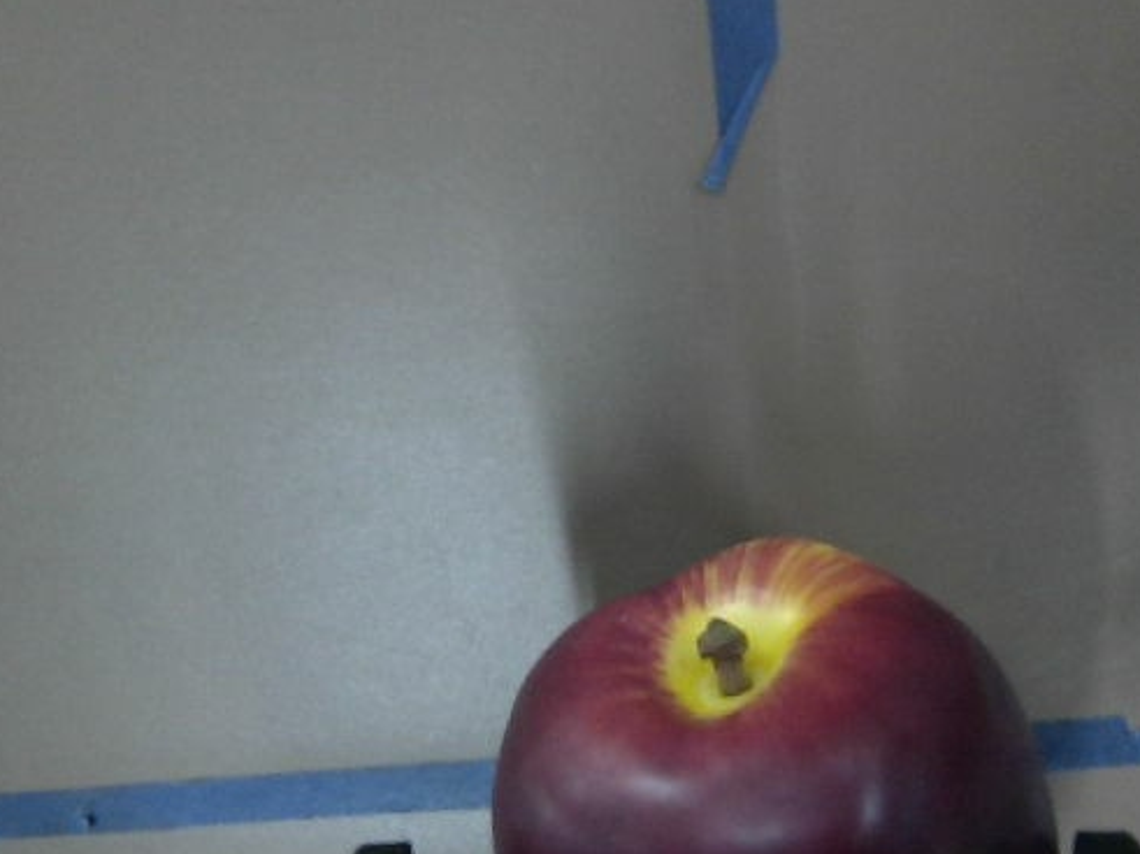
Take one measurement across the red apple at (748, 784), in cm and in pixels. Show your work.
True span ≈ 7.1 cm
Edges: (495, 784), (1045, 784)
Span in the image = 1045 − 495 = 550 px
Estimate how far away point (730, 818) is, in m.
0.122
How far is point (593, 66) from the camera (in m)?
0.161
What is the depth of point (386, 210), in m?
0.170
